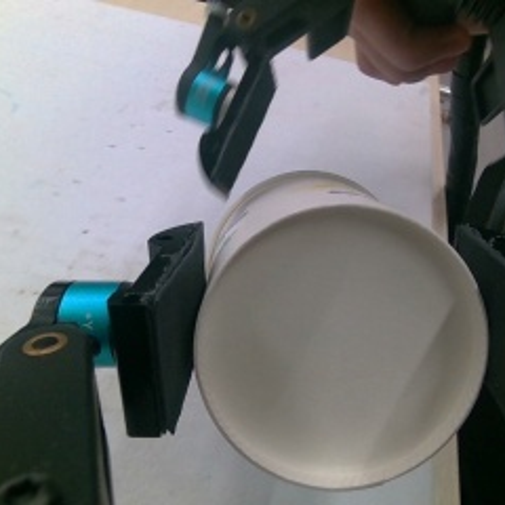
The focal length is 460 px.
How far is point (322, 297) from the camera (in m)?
0.084
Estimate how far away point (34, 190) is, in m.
0.271
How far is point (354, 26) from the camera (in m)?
0.173
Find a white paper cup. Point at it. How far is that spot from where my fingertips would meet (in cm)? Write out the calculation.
Where the fingertips would meet: at (330, 277), depth ≈ 11.2 cm
White paper cup: at (341, 327), depth ≈ 8.4 cm
Ahead = object depth - fingertip depth = 8.4 - 11.2 = -2.8 cm
Right of the fingertips ≈ -0.1 cm
Down from the fingertips ≈ 0.7 cm
Straight-line distance = √(ahead² + right² + down²) = √((-2.8)² + (-0.1)² + 0.7²) = 2.9 cm
